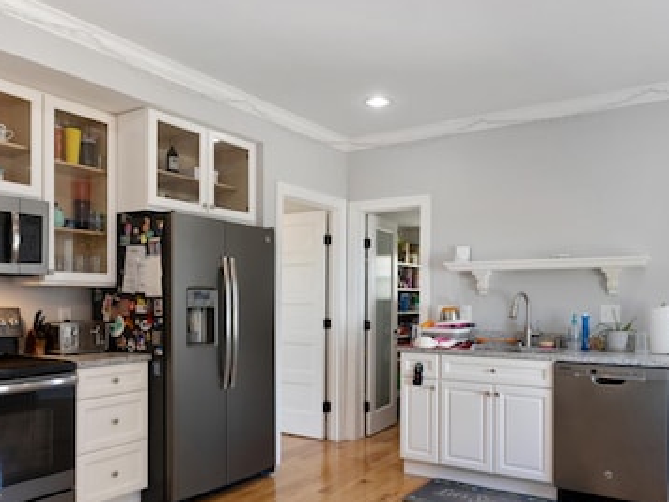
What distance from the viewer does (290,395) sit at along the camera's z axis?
16.5 ft

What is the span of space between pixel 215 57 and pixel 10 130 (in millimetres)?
1143

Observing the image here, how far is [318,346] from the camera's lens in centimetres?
486

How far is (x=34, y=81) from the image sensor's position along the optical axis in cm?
307

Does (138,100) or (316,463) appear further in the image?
(316,463)

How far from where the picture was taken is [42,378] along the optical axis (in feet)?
9.01

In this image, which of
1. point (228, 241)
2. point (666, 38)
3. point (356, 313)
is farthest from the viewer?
point (356, 313)

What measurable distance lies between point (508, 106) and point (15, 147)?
308cm

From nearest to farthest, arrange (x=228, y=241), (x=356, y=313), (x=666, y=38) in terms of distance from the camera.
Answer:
(x=666, y=38), (x=228, y=241), (x=356, y=313)

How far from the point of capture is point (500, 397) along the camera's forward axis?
138 inches

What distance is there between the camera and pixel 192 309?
3370 mm

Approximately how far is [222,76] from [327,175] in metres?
1.40

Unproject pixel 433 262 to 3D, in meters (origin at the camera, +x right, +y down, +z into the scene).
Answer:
(0.78, 0.10, 4.47)

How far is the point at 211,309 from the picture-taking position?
11.4ft

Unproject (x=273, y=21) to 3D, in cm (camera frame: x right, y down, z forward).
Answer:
(-29, -111, 293)

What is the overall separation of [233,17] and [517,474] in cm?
303

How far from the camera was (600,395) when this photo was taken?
3.18m

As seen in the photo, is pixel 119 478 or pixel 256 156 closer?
pixel 119 478

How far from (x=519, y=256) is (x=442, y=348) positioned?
0.91m

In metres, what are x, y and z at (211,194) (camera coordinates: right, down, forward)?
(-0.79, -0.35, 3.78)

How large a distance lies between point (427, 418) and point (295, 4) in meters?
2.62

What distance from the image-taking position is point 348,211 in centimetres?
497

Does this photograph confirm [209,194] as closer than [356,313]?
Yes
